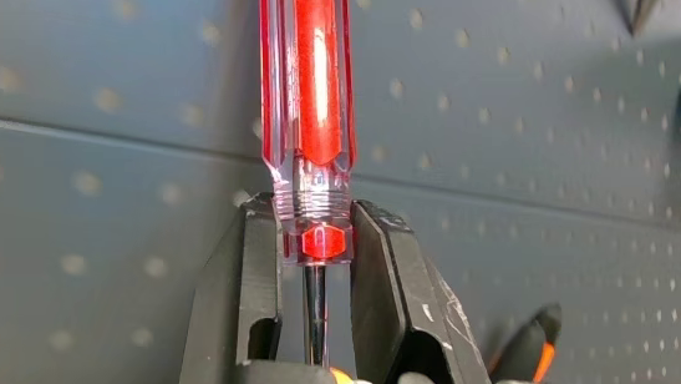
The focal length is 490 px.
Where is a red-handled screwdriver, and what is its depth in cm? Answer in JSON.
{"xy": [305, 69], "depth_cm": 11.5}
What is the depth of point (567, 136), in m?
0.23
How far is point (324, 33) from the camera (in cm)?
11.5
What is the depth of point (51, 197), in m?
0.13
